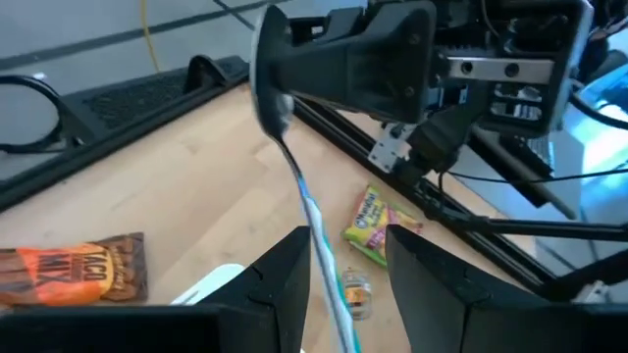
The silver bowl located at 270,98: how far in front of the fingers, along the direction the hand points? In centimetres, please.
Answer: Looks like 4.1cm.
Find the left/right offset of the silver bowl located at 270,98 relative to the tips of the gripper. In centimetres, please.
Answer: From here, 3.0cm to the left.
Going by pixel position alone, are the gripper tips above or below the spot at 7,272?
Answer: In the image, the gripper tips are above the spot at 7,272.
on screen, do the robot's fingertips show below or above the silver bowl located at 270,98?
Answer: In the frame, the robot's fingertips are below the silver bowl located at 270,98.
